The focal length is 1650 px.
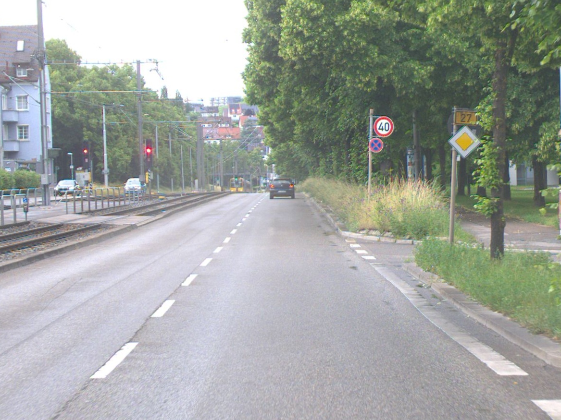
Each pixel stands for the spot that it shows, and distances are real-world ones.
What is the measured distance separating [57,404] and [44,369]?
2.05 m

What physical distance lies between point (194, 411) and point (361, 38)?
39694mm

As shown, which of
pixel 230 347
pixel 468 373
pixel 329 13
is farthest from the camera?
pixel 329 13

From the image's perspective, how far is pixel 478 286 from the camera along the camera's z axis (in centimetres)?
2182

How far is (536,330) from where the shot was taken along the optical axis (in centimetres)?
1591

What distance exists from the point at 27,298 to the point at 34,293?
0.77 metres

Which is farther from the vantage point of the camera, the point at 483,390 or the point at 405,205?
the point at 405,205

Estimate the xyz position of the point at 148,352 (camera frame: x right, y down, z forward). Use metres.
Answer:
(-1.16, 1.25, 14.56)

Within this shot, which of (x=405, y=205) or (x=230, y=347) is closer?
(x=230, y=347)

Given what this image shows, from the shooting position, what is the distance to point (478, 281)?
72.5 feet

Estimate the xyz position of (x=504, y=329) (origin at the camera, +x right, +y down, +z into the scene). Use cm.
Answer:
(229, 122, 1680)

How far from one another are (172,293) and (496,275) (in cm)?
432

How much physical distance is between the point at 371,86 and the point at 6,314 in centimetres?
3508

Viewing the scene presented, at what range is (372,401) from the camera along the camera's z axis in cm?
1125

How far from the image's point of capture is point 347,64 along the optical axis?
54.9m

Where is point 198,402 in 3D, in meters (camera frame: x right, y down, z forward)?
(-0.55, 1.29, 11.07)

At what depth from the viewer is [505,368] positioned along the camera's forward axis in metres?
13.2

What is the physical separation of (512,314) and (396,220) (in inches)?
990

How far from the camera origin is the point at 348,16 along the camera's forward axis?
50405 mm

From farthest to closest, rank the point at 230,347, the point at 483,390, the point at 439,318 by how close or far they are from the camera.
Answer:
the point at 439,318 → the point at 230,347 → the point at 483,390

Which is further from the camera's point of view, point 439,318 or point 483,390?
point 439,318

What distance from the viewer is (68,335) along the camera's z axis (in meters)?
15.8

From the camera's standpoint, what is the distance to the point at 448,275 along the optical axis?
24.6m
